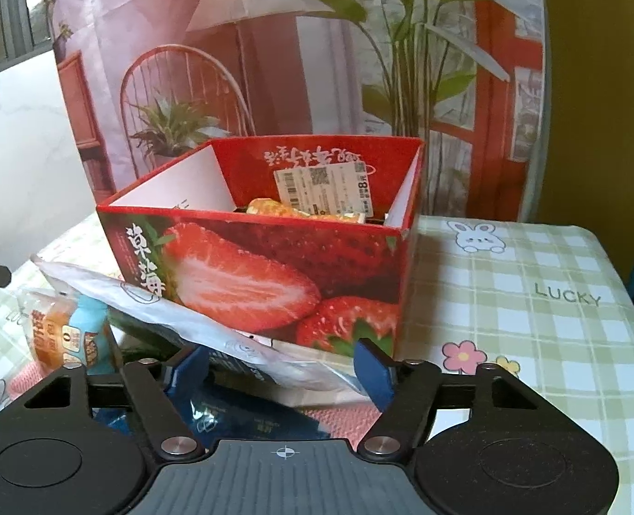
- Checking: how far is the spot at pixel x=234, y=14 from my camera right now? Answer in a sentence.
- The camera is 48.4 cm from the spot at pixel x=234, y=14.
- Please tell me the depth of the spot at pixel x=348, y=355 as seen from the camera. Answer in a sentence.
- The camera is 28.7 cm from the spot at pixel x=348, y=355.
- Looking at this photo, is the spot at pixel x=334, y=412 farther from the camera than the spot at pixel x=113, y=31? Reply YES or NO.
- NO.
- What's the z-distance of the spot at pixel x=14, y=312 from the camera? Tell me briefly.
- Looks like 36.5 cm.
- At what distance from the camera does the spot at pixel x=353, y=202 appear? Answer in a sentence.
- It's 45.3 cm away.
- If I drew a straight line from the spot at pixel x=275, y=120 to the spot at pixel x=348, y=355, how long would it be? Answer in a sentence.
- The distance is about 46.8 cm.
